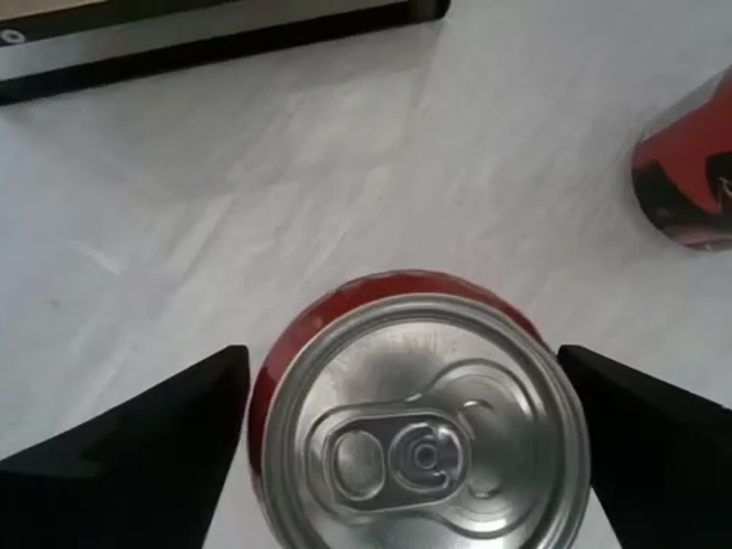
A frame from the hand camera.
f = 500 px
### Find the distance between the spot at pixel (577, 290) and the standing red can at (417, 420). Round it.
~6 inches

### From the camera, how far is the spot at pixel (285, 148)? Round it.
~8 inches

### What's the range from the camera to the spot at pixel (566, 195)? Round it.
~8 inches

